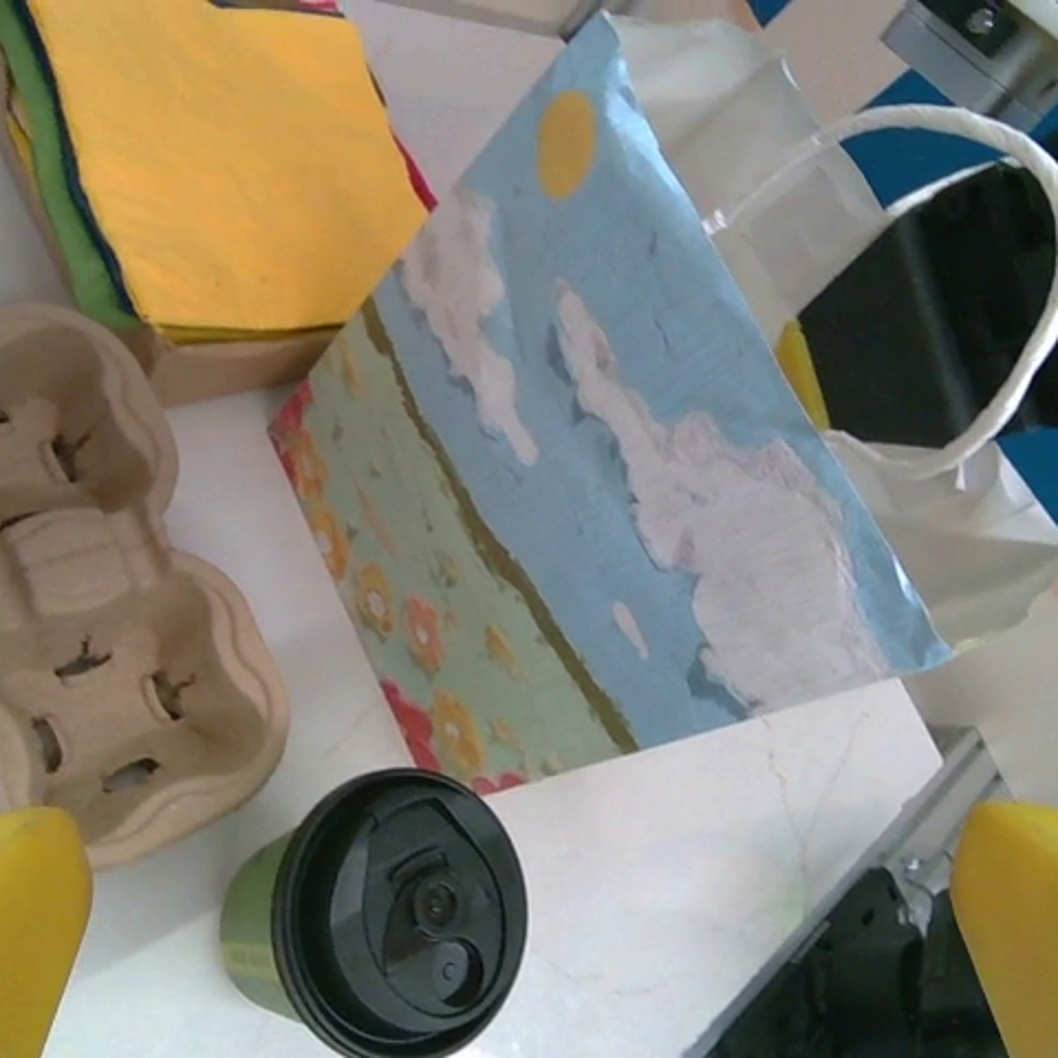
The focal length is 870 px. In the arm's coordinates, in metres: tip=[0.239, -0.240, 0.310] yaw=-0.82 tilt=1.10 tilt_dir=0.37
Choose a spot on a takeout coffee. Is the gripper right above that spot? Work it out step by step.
Takeout coffee: pixel (397, 909)
Going straight down, the gripper lands at: (38, 973)
Offset right in the image ≈ 0.077 m
Offset up in the image ≈ 0.015 m
Image right, in the arm's axes = (cos(yaw), sin(yaw)) = (cos(-0.82), sin(-0.82)) = (0.682, -0.731)
Image up, in the arm's axes = (-sin(yaw), cos(yaw)) = (0.731, 0.682)
Move = offset right × image right + offset up × image up = 0.077 × (0.682, -0.731) + 0.015 × (0.731, 0.682) = (0.063, -0.046) m
New position = tip + move = (0.239, -0.240) + (0.063, -0.046) = (0.302, -0.286) m
Length of the move = √(0.063² + (-0.046)²) = 0.078 m
Lined up (within 0.02 m)? 0.078 ≥ 0.02, so no
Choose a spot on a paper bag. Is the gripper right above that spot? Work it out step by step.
Paper bag: pixel (613, 508)
Going straight down, the gripper lands at: (38, 973)
Offset right in the image ≈ 0.109 m
Offset up in the image ≈ 0.130 m
Image right, in the arm's axes = (cos(yaw), sin(yaw)) = (cos(-0.82), sin(-0.82)) = (0.682, -0.731)
Image up, in the arm's axes = (-sin(yaw), cos(yaw)) = (0.731, 0.682)
Move = offset right × image right + offset up × image up = 0.109 × (0.682, -0.731) + 0.130 × (0.731, 0.682) = (0.169, 0.009) m
New position = tip + move = (0.239, -0.240) + (0.169, 0.009) = (0.408, -0.231) m
Length of the move = √(0.169² + 0.009²) = 0.169 m
Lined up (within 0.02 m)? 0.169 ≥ 0.02, so no
